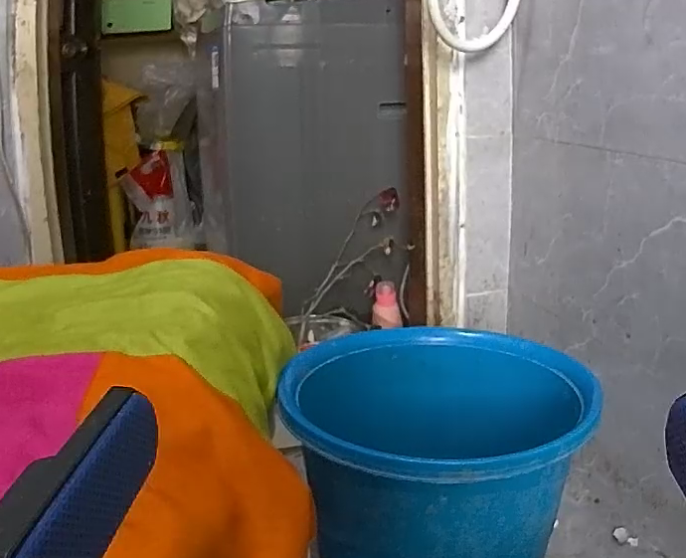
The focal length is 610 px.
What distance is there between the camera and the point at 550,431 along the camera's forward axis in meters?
0.53

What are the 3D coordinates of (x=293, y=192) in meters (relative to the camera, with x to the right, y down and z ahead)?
(-0.114, -0.196, 1.389)

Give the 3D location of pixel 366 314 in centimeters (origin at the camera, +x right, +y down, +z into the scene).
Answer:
(5.4, 8.4, 143.1)

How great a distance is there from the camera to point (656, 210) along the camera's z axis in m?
0.73

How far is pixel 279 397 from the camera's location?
1.551 ft

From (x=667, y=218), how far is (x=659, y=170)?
0.06 metres

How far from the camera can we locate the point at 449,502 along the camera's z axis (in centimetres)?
39.1

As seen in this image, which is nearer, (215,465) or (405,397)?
(215,465)

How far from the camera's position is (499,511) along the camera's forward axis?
0.40 metres

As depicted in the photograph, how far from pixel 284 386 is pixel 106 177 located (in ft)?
4.76

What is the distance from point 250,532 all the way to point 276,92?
46.37 inches

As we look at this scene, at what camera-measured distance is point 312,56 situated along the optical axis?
4.317 feet

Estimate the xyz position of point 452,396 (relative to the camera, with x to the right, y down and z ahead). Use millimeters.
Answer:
(112, 123, 622)

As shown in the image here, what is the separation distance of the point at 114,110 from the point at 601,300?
59.07 inches

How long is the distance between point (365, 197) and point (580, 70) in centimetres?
68.8

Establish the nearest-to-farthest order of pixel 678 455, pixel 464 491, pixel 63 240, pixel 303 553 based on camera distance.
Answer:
1. pixel 678 455
2. pixel 303 553
3. pixel 464 491
4. pixel 63 240

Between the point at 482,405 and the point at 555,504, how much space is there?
170mm

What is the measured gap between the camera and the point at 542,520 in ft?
1.45

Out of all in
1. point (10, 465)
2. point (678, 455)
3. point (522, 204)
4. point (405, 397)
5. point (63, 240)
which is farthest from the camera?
point (522, 204)

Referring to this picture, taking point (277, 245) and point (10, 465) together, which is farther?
point (277, 245)

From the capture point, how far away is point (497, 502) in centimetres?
39.7

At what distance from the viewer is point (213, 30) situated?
4.486 ft

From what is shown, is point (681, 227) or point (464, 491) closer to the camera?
point (464, 491)
